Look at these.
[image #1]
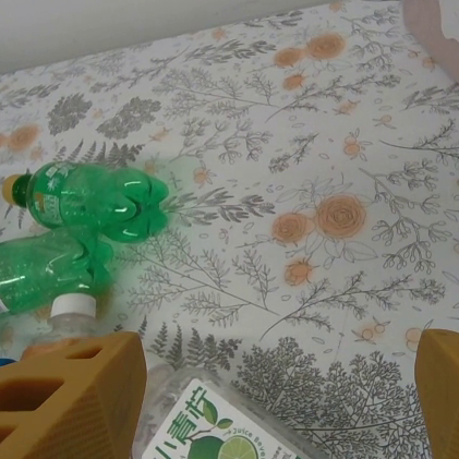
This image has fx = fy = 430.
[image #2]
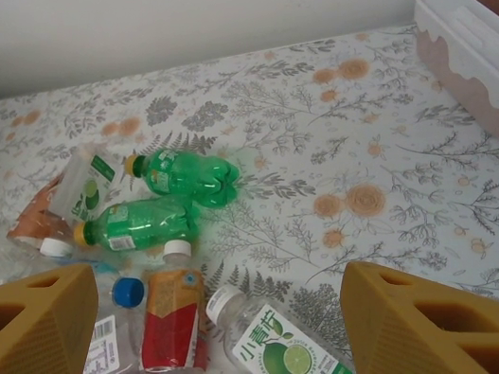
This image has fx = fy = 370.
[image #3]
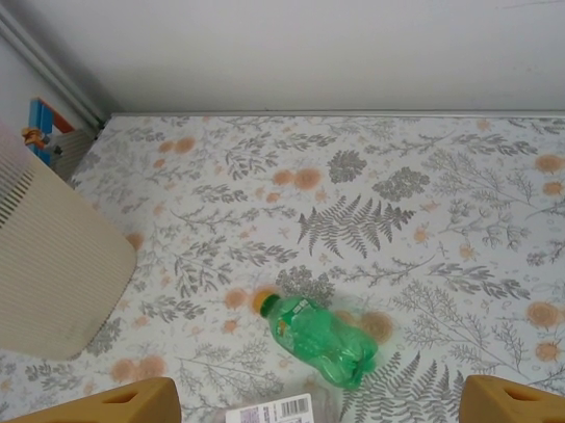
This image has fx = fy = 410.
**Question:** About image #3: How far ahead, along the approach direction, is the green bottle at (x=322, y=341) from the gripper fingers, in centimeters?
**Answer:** That'd be 26.5 centimetres.

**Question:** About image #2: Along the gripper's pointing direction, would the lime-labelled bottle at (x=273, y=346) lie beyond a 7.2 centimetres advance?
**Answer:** Yes.

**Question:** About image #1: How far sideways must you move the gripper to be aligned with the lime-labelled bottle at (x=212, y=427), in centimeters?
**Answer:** Best guess: 3.8 centimetres left.

